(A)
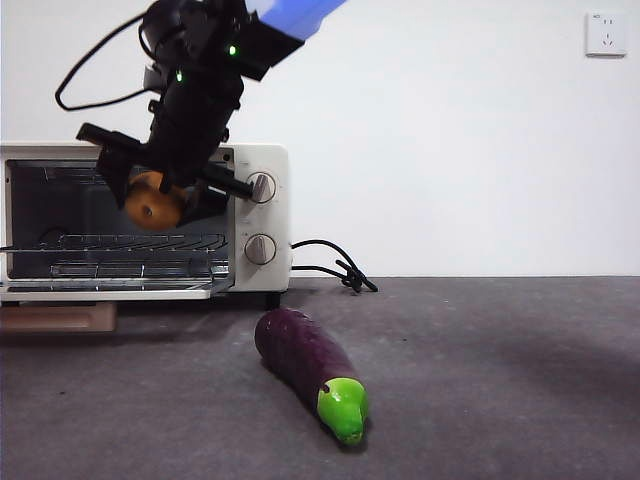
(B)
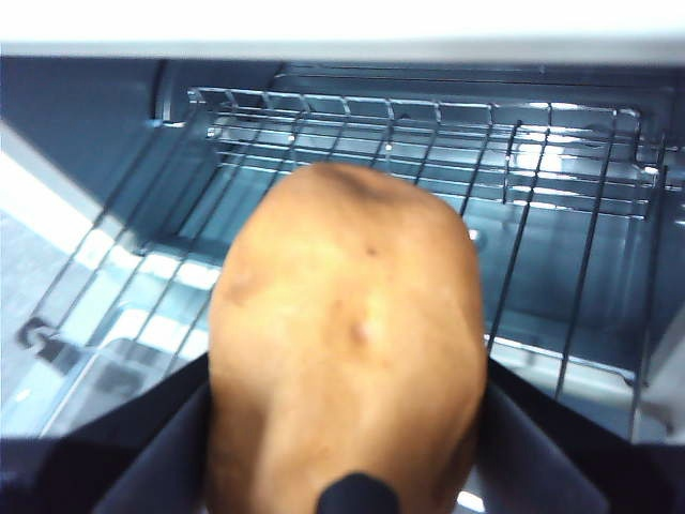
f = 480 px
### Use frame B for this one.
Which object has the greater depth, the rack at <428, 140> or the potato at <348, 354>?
rack

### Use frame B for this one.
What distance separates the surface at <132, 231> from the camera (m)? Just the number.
0.275

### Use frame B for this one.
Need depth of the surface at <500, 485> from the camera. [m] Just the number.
0.102

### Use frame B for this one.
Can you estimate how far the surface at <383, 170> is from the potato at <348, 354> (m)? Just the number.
0.210

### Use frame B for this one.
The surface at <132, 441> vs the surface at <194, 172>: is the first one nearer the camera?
Yes

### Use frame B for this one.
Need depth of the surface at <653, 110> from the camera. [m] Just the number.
0.235

